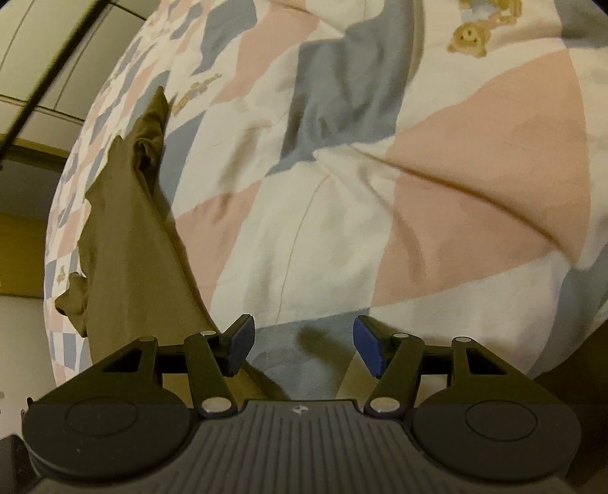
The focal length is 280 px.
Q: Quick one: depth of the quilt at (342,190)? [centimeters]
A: 17.8
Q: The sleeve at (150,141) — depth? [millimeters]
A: 301
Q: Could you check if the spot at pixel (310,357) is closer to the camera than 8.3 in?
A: yes
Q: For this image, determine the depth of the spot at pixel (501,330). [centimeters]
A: 12.0
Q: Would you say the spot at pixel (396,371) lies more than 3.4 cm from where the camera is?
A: yes
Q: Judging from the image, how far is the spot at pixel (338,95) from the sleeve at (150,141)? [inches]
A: 9.9
